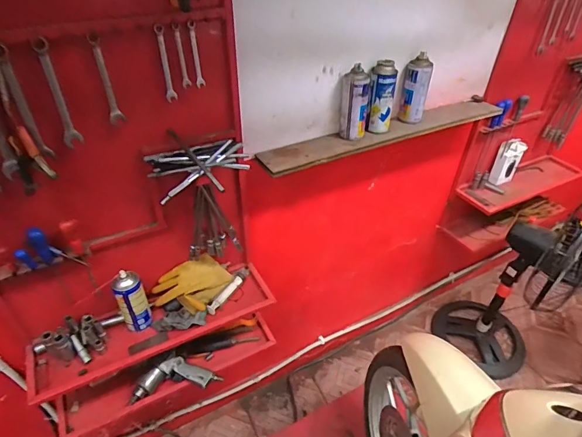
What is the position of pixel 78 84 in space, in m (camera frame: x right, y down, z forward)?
(-0.362, -0.228, 0.672)

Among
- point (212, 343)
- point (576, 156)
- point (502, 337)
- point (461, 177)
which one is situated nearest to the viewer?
point (212, 343)

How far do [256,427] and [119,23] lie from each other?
54.09 inches

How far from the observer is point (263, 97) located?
0.87 meters

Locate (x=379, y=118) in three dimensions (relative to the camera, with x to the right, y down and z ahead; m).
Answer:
(0.224, -0.256, 1.003)

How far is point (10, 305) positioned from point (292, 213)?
694 millimetres

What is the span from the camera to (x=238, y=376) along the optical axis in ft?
4.73

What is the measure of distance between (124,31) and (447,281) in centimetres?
170.8

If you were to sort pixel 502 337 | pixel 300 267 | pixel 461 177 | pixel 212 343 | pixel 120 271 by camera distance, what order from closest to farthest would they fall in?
1. pixel 120 271
2. pixel 212 343
3. pixel 300 267
4. pixel 461 177
5. pixel 502 337

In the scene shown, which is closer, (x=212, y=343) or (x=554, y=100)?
(x=212, y=343)

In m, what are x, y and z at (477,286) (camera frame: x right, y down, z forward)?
(0.934, 0.341, 1.972)

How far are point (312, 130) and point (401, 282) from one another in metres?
0.96

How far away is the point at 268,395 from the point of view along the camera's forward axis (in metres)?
1.56

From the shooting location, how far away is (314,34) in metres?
0.86

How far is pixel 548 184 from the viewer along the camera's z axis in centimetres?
151.9

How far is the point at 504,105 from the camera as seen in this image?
126.8 cm

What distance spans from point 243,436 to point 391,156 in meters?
1.10

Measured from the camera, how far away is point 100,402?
1.03 metres

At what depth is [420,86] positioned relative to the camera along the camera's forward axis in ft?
3.31

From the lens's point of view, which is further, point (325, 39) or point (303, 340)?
point (303, 340)

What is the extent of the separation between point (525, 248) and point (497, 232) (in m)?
0.21

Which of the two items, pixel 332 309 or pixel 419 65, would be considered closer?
pixel 419 65

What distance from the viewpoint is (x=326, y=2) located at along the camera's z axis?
833 millimetres
